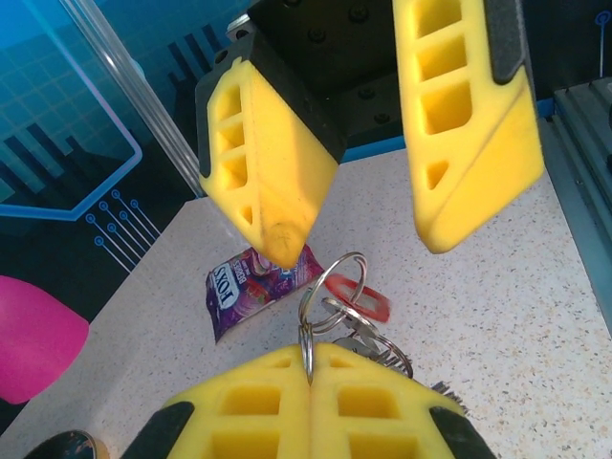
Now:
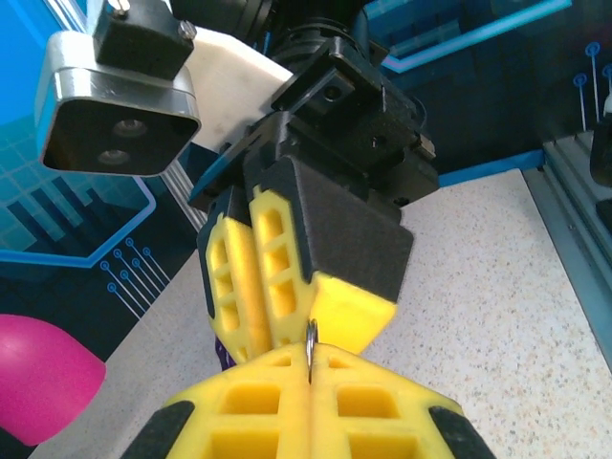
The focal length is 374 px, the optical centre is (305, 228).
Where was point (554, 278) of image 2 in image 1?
[557, 236]
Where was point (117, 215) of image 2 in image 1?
[101, 166]
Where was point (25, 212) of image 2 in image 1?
[0, 162]
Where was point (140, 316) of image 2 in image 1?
[130, 269]
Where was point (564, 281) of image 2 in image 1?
[568, 239]
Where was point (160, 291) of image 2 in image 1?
[150, 244]
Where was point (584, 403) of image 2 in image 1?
[580, 364]
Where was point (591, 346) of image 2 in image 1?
[591, 307]
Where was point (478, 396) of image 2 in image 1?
[472, 356]
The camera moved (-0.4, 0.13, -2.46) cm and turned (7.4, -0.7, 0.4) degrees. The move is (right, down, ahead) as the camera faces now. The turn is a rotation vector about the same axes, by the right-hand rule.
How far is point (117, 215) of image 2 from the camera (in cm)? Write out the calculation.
In image 1: (101, 166)
Lens distortion: small
With the camera's turn undone = (101, 166) rotated by (-7.4, 0.7, -0.4) degrees = (109, 216)
Disparity in x = 109 - 117 = -8 px, too small to triangulate
Estimated depth ≈ 73.5 cm
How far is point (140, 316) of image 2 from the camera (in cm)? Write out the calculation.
In image 1: (130, 269)
Lens distortion: small
With the camera's turn undone = (130, 269) rotated by (-7.4, 0.7, -0.4) degrees = (132, 320)
Disparity in x = 132 - 140 = -8 px, too small to triangulate
Estimated depth ≈ 72.9 cm
